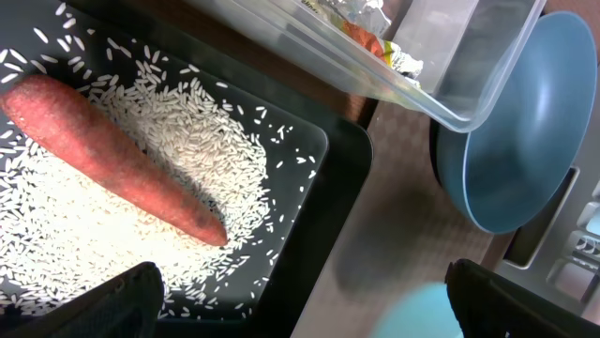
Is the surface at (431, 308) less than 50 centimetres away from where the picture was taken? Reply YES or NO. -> YES
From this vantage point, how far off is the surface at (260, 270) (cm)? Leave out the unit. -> 23.6
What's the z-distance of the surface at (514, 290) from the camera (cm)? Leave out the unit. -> 7.1
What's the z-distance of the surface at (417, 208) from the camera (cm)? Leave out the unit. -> 30.3
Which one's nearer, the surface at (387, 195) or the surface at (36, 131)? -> surface at (36, 131)
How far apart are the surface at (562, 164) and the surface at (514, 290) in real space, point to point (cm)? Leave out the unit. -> 35.2
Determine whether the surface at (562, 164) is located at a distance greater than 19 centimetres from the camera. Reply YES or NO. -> YES
